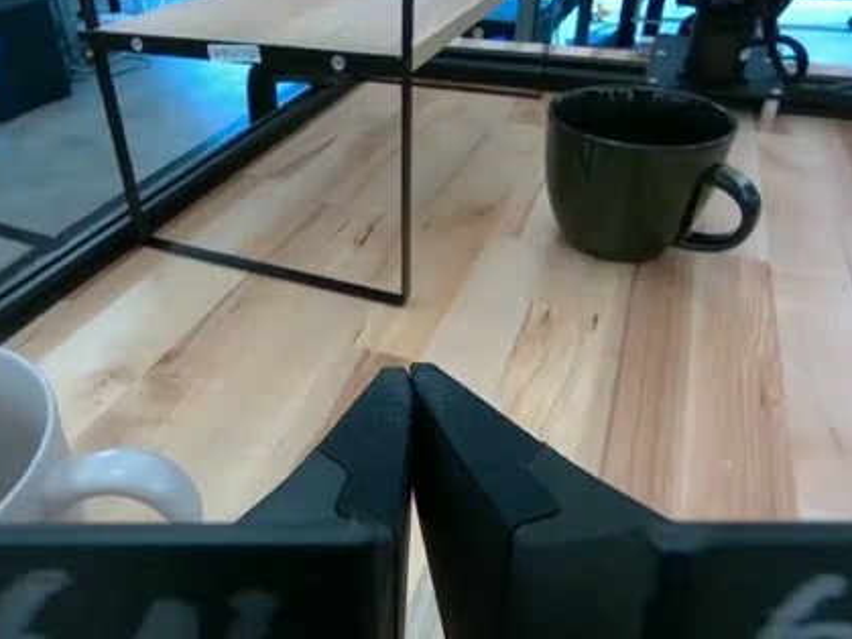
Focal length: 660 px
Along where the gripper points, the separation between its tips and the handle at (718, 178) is 285 millimeters.
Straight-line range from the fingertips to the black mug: 412 millimeters.
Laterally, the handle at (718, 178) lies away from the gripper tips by 208 millimeters to the right.
